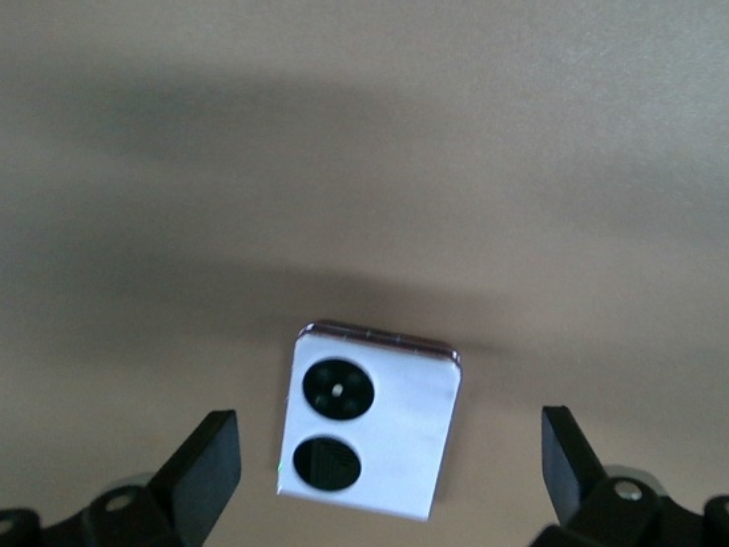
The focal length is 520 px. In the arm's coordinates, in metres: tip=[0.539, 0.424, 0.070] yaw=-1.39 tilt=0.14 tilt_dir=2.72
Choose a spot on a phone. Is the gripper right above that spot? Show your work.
Phone: at (370, 419)
Going straight down, the gripper lands at: (408, 342)
Gap right in the picture: about -0.016 m
Gap up in the picture: about -0.034 m
Picture right, in the arm's axes = (cos(yaw), sin(yaw)) = (cos(-1.39), sin(-1.39)) = (0.180, -0.984)
Picture up, in the arm's axes = (-sin(yaw), cos(yaw)) = (0.984, 0.180)
Move = gap right * picture right + gap up * picture up = -0.016 * (0.180, -0.984) + (-0.034) * (0.984, 0.180) = (-0.036, 0.010) m
New position = tip + move = (0.539, 0.424) + (-0.036, 0.010) = (0.503, 0.434) m
Distance to move = sqrt((-0.036)^2 + 0.010^2) = 0.037 m
Lined up (within 0.02 m)? 0.037 >= 0.02, so no
